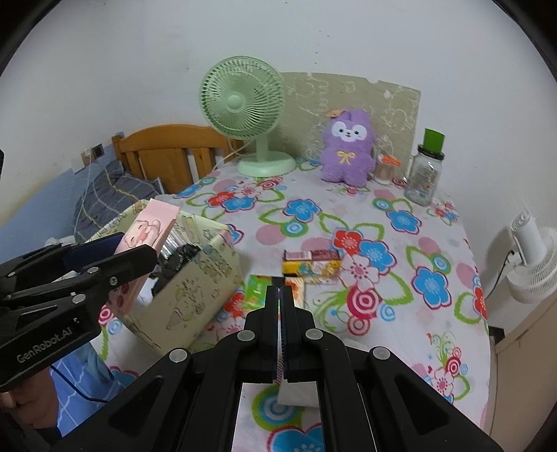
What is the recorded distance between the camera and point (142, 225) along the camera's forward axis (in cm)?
14.1

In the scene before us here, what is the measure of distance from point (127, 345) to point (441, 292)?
1.531ft

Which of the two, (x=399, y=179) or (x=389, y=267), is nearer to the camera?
(x=389, y=267)

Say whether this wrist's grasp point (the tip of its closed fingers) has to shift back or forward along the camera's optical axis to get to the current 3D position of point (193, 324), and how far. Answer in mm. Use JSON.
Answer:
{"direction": "forward", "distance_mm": 83}

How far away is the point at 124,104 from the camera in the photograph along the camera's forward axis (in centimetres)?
79.2

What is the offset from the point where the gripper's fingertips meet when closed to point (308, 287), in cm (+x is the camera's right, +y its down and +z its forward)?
(4.3, 3.1, 15.8)

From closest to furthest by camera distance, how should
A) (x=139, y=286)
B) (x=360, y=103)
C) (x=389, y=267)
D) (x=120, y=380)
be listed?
(x=139, y=286)
(x=120, y=380)
(x=389, y=267)
(x=360, y=103)

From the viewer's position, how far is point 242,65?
0.347 meters

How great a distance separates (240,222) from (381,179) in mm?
395

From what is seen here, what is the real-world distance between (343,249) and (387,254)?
79 mm

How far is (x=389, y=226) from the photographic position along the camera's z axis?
382 mm

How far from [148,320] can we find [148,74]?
107.2 centimetres

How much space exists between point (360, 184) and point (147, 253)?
496mm

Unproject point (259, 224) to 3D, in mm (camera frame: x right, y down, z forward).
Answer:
(-32, -26, 400)

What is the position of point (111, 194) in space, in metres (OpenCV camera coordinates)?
(-0.846, -0.224, 0.839)

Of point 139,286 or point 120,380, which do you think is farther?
point 120,380

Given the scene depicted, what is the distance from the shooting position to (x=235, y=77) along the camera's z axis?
1.194 feet

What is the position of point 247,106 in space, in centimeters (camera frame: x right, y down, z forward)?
(-6.4, -28.9, 40.2)

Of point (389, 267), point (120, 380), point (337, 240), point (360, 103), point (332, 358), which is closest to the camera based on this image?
point (332, 358)

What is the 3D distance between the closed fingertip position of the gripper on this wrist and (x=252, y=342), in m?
0.056

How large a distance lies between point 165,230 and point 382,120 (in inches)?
23.94

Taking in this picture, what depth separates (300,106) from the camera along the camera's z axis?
1.837 ft

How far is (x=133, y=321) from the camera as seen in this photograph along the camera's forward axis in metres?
0.143

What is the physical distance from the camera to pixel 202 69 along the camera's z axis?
56.8 centimetres

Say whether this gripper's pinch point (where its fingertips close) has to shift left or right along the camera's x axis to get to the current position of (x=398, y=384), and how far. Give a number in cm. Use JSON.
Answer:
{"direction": "right", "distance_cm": 4.0}

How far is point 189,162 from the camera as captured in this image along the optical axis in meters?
0.871

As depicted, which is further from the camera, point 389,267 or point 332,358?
point 389,267
